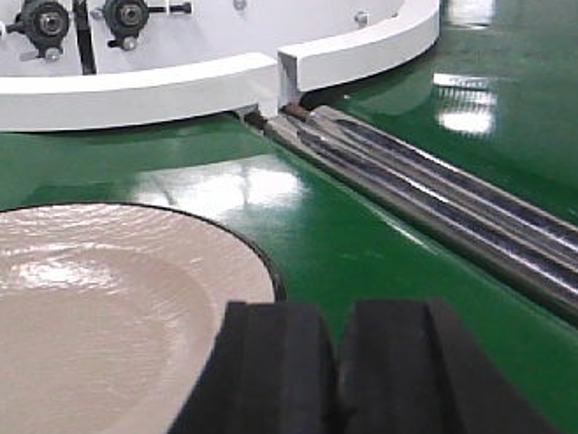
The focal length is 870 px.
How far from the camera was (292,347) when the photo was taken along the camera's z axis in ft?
0.339

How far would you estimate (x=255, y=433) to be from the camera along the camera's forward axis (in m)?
0.089

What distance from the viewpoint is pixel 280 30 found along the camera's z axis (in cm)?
117.4

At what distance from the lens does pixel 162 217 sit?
440 millimetres

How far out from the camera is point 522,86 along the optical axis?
0.749m

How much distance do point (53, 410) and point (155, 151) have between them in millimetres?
315

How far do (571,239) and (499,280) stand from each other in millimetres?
59

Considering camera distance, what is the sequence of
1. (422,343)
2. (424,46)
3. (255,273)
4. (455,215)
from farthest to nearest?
(424,46), (455,215), (255,273), (422,343)

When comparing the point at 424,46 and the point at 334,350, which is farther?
the point at 424,46

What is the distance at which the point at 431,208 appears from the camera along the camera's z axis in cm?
53.3

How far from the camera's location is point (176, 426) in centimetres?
9.5

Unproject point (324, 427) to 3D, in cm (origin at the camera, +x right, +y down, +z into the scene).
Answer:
(0.4, 2.1, 9.2)

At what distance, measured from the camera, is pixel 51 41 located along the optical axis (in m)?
1.118

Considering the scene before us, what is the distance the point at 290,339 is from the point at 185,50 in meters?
1.139

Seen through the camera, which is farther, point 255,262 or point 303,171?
point 303,171

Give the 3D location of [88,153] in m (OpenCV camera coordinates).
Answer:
(-0.145, -0.046, 0.637)

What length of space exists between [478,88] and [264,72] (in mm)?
192

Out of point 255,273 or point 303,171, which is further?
point 303,171

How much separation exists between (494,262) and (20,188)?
0.313 m

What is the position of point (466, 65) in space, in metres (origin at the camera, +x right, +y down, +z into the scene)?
(0.168, -0.143, 0.811)

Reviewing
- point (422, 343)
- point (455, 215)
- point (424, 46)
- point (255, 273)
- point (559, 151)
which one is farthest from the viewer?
point (424, 46)

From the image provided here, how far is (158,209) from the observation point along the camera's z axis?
0.445 meters
